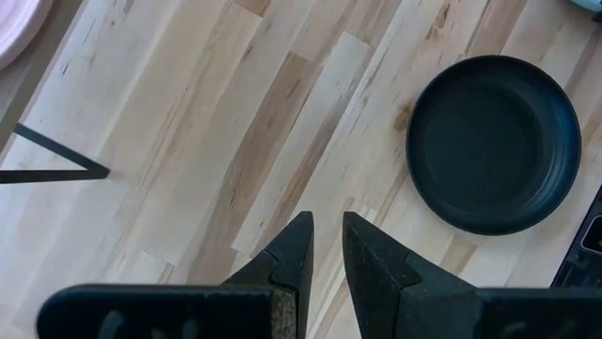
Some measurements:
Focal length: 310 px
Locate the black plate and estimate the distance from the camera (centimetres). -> [493, 142], 35.2cm
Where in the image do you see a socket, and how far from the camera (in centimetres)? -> There isn't a socket in this view.
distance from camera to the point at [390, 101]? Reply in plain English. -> 35.4cm or so.
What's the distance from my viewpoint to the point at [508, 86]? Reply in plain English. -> 34.8cm.
